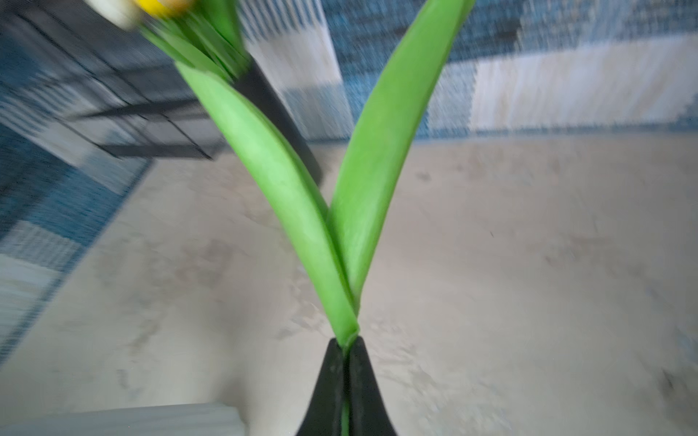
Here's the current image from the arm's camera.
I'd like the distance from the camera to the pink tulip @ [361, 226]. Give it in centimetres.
approx. 8.3 centimetres
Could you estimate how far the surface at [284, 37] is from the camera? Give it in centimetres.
approx. 39.8 centimetres
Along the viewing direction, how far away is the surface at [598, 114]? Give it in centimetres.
approx. 36.0 centimetres
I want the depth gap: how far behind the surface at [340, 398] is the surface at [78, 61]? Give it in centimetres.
approx. 46.4 centimetres
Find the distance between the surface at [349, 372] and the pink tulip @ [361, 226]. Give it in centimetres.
approx. 4.5 centimetres
